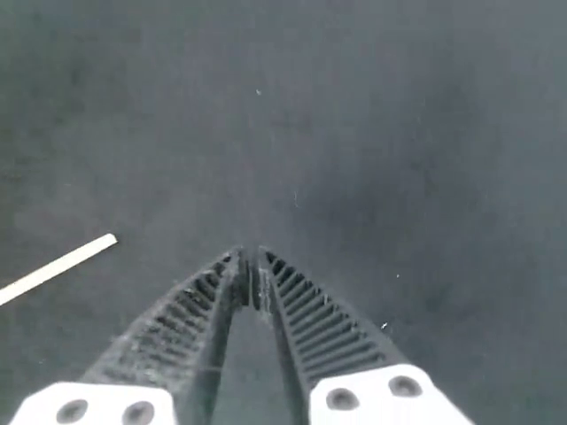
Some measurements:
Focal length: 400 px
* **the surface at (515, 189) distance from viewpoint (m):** 0.239
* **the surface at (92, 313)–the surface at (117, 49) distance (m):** 0.140
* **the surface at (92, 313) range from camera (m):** 0.196
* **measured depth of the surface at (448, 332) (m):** 0.220
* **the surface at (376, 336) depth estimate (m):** 0.091
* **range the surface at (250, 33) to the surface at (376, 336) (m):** 0.196
